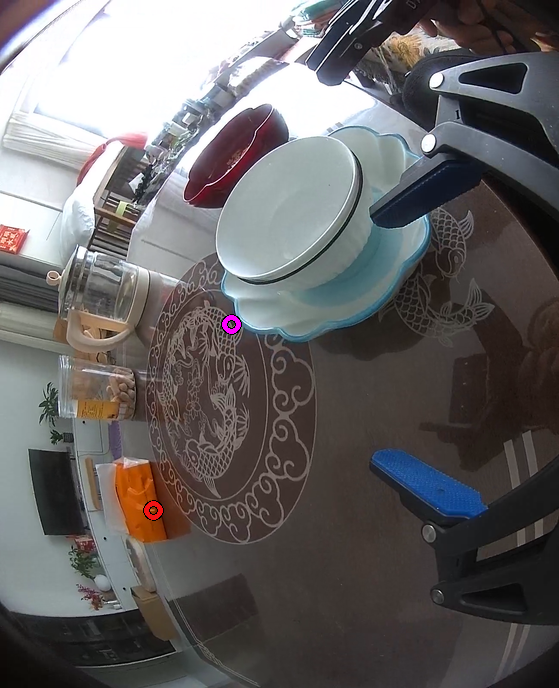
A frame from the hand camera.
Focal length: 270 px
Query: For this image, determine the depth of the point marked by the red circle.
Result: 31.5 cm
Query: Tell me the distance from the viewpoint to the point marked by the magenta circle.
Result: 27.8 cm
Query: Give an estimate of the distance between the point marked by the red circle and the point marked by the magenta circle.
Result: 33.3 cm
